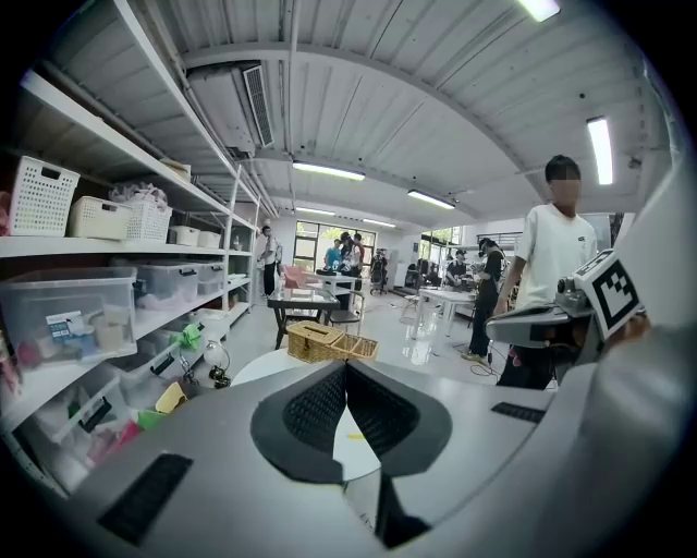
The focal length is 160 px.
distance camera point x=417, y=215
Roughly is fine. I'd estimate 4.8 meters.
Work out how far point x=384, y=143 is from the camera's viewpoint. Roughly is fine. That's 2.0 meters.
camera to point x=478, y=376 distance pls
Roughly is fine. 1.4 meters.
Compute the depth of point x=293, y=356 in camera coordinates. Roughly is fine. Approximately 0.5 meters.
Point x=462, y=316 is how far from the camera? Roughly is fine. Looks like 3.6 meters.
